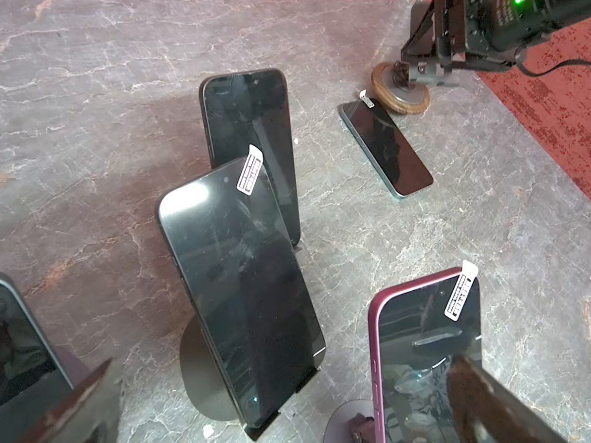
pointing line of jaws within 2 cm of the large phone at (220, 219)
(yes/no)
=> No.
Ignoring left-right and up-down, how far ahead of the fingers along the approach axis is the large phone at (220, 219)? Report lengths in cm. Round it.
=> 10 cm.
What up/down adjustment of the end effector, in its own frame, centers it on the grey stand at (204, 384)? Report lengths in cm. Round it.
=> Down 15 cm.
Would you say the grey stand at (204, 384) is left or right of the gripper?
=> Left.
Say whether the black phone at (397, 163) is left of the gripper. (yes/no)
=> No.
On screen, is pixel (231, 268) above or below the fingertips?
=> Above.
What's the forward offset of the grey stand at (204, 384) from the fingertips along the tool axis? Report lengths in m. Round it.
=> 0.10 m.
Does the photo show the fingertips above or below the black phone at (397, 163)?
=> Below.
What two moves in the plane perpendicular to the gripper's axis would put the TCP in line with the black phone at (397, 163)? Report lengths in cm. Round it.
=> Right 15 cm, down 8 cm.
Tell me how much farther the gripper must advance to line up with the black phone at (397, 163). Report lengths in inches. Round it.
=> 13 in.
